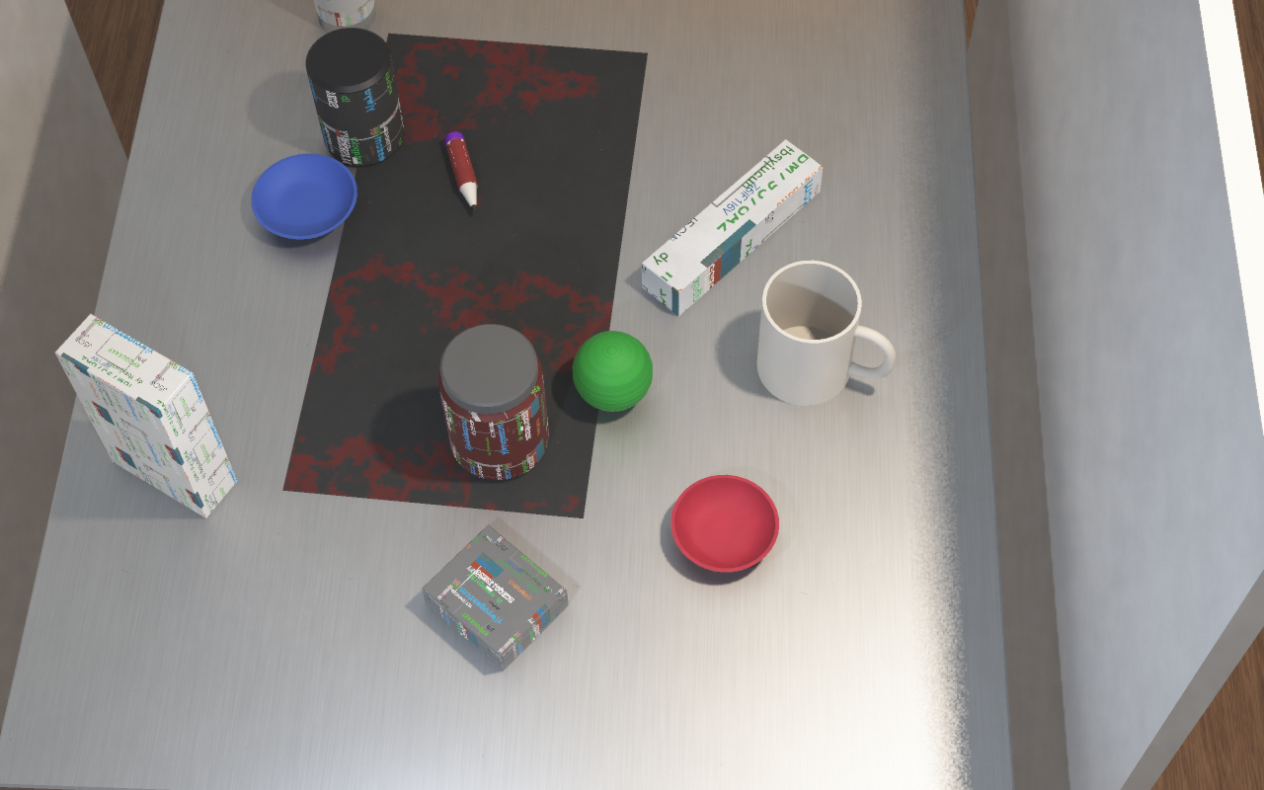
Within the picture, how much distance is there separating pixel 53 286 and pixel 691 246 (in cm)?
85.9

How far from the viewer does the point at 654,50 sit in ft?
5.788

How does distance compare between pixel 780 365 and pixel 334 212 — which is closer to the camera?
pixel 780 365

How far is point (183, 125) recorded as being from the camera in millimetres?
1726

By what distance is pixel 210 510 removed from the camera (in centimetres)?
151.8

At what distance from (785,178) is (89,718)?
2.402 feet

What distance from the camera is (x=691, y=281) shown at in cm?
158.5

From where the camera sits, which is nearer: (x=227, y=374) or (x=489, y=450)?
(x=489, y=450)

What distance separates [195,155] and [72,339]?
0.353m

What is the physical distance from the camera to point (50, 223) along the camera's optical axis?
2085 mm

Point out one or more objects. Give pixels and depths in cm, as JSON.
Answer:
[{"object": "box", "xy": [495, 596], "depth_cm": 144.8}, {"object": "bowl", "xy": [304, 196], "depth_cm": 167.7}]

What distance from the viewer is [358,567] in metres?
1.495

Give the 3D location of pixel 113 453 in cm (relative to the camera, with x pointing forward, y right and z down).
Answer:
(152.6, -42.3, 4.8)

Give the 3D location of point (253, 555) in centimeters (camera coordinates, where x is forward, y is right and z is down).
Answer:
(150.2, -30.4, 12.9)

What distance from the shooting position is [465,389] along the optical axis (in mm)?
1436

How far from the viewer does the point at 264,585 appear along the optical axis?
4.883 feet

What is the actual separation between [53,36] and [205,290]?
1.982ft

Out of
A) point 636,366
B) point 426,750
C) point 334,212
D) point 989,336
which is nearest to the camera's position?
point 426,750
